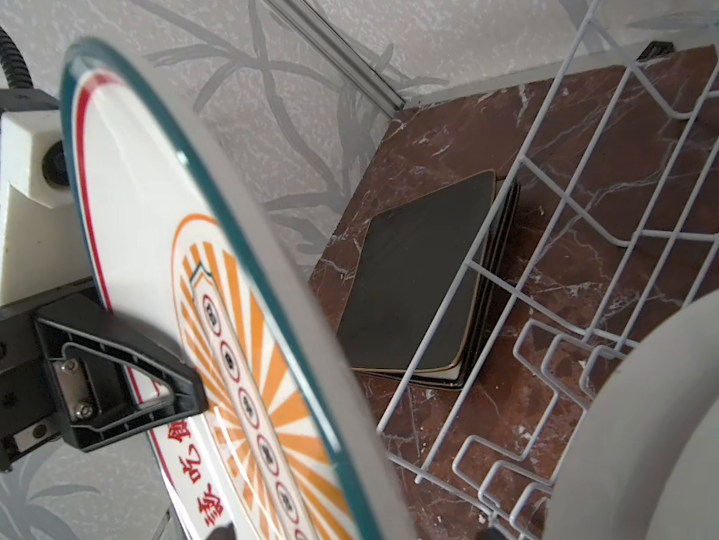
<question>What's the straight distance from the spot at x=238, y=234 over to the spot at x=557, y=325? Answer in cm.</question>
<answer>around 37.6 centimetres</answer>
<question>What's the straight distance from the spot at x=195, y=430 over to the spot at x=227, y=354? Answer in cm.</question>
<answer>around 7.8 centimetres</answer>
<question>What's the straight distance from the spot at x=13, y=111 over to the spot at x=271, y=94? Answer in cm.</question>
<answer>around 62.9 centimetres</answer>
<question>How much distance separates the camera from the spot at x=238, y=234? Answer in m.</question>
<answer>around 0.055 metres</answer>
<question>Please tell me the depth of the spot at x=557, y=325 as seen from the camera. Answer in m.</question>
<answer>around 0.382 metres</answer>
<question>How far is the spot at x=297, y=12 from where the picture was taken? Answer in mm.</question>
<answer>around 737 millimetres</answer>
